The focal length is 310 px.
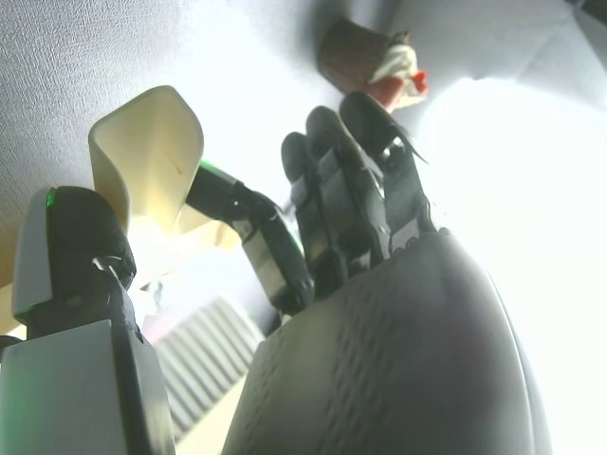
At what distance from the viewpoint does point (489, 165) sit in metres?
0.311

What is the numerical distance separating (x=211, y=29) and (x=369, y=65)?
0.368ft

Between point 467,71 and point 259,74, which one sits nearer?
point 259,74

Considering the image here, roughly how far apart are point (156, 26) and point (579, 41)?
0.272 metres

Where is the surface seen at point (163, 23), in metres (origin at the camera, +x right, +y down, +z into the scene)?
(-0.069, -0.094, 0.132)

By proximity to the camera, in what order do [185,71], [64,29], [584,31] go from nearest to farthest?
[64,29] → [185,71] → [584,31]

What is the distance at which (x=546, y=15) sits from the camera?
21.8cm

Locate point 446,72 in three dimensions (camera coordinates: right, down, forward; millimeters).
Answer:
(110, -153, 281)

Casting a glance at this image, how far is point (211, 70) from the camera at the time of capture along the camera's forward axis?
169 mm

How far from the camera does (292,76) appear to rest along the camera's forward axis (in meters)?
0.229

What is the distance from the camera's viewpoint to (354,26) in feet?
0.749

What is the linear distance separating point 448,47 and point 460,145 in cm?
9.0

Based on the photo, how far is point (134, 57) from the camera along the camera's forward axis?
0.431 ft

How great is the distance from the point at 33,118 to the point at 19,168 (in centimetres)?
2.2

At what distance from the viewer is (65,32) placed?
106 mm

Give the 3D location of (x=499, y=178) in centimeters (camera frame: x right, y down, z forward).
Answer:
(17.6, -6.4, 31.4)

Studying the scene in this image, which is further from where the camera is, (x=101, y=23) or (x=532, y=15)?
(x=532, y=15)

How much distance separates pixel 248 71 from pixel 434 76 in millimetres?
186

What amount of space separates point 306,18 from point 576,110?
21.3cm

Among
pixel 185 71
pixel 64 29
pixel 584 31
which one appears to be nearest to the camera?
pixel 64 29

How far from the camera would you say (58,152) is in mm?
129

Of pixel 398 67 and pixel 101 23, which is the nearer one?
pixel 101 23

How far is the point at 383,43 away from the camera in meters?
0.217
